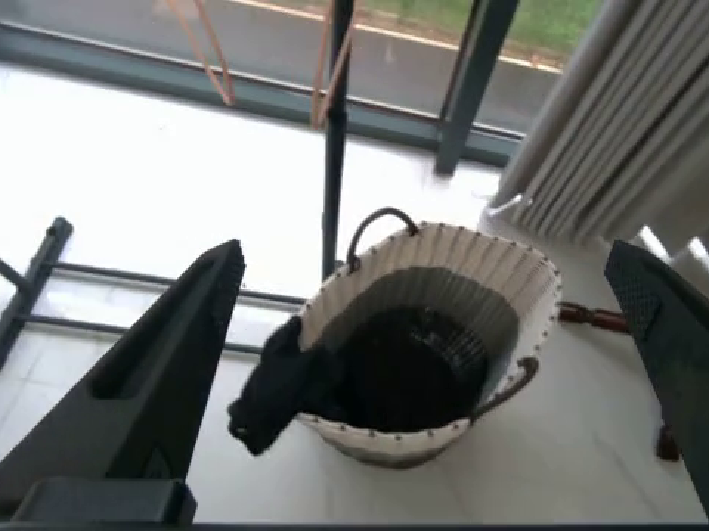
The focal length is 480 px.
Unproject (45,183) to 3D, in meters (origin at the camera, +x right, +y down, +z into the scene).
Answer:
(-0.857, -0.228, 1.377)

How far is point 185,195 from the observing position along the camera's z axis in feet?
4.579

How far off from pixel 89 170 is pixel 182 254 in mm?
398

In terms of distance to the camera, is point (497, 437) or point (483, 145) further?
point (483, 145)

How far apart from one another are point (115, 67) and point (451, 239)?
4.102ft

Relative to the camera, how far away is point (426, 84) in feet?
4.692

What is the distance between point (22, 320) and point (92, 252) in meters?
0.225

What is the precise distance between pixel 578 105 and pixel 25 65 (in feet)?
5.411

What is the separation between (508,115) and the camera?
4.777 feet

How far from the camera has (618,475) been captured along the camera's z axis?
111.6 centimetres

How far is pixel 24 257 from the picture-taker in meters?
1.274

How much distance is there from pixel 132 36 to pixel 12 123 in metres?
0.433

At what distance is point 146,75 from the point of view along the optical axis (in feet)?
4.984

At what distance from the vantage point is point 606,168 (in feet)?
3.810

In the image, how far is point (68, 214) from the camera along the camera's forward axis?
52.76 inches

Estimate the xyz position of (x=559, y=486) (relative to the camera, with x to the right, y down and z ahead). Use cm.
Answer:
(48.9, 52.7, 110.0)

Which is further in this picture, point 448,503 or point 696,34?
point 448,503

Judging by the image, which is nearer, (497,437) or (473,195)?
(497,437)

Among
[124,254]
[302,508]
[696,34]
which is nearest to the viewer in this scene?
[696,34]

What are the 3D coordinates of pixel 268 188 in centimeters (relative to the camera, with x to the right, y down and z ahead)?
(-25.0, -22.8, 142.9)

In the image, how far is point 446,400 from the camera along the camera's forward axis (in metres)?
1.119

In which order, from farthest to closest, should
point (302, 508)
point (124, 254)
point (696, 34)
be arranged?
point (124, 254) → point (302, 508) → point (696, 34)

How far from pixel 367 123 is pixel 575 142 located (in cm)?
63.7
